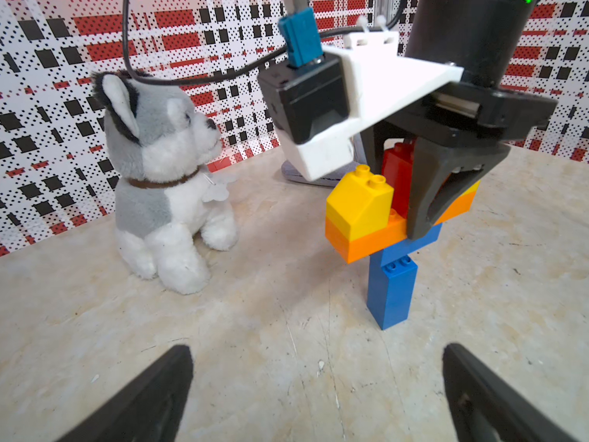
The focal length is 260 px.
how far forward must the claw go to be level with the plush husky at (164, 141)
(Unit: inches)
The plush husky at (164, 141): 8.1 inches.

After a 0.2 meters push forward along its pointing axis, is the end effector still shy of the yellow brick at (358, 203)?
No

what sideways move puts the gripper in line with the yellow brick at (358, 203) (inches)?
My estimate is 1.1 inches right.

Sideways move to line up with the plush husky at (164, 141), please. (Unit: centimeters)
Maybe 15.3 centimeters left.

